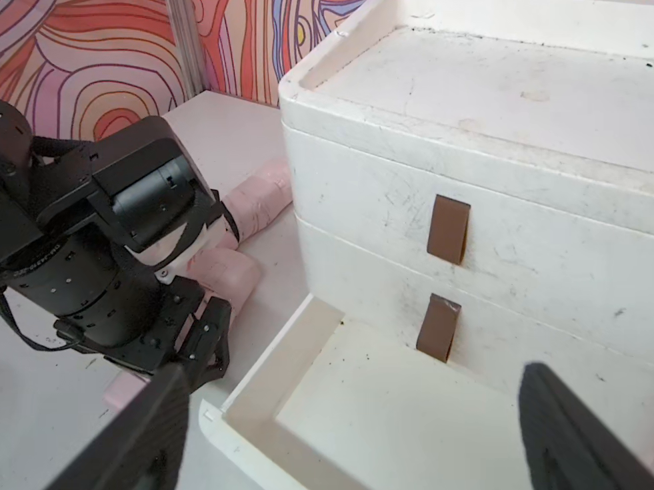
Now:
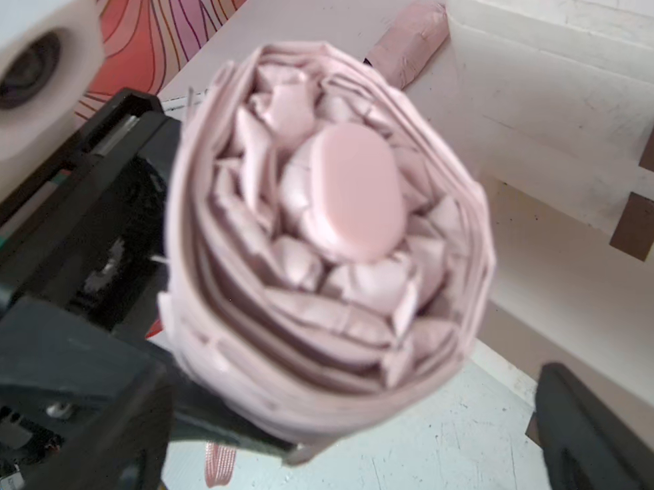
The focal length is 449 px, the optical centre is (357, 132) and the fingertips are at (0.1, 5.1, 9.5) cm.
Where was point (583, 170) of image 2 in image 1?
[394, 275]
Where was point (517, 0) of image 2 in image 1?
[331, 105]
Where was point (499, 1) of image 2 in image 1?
[318, 105]
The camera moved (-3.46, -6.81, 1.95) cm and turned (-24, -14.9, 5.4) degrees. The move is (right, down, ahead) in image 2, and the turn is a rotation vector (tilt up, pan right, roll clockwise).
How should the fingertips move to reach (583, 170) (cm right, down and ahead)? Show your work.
Match in image 1: (394, 275)
Lens distortion: small, but non-square pixels can throw off triangulation
Estimated depth ≈ 28.8 cm
Right of the camera ≈ 14.6 cm
Down from the camera ≈ 2.3 cm
From the fingertips = (right, down, depth) - fingertips = (14.6, 2.3, 28.8) - (0.1, 5.1, 9.5) = (14.5, -2.8, 19.3) cm
Between the fingers? no
